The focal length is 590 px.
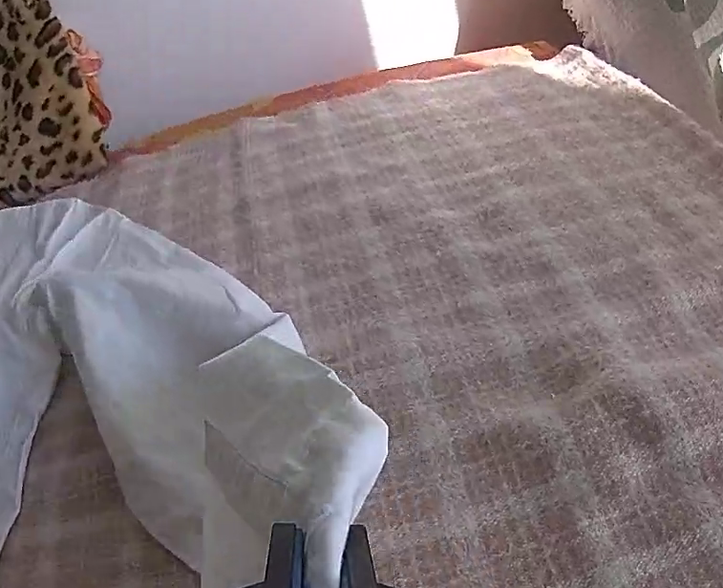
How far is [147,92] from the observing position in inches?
25.25

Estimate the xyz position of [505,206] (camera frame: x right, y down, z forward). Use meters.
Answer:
(0.091, -0.056, 0.362)

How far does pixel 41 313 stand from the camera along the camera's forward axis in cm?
35.2

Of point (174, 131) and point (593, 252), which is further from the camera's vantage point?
point (174, 131)

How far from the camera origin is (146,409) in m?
0.259

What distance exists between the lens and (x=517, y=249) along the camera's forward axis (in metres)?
0.332

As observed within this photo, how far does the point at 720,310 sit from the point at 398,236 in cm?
19.2

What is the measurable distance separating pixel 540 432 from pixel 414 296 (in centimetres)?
10.7

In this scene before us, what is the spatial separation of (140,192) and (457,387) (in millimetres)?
333

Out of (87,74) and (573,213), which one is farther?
(87,74)

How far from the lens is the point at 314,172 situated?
432 mm

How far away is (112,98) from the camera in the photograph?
0.633 meters

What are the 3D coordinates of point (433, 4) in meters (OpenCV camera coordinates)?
(0.090, -0.347, 0.639)

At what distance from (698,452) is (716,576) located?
0.179 ft

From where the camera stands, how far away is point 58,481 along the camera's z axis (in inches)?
10.76

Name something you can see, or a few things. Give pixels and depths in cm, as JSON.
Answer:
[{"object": "plaid bed cover", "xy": [635, 391], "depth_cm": 24.4}]

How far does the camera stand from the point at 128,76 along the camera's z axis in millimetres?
621

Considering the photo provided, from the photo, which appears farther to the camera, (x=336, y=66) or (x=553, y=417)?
(x=336, y=66)
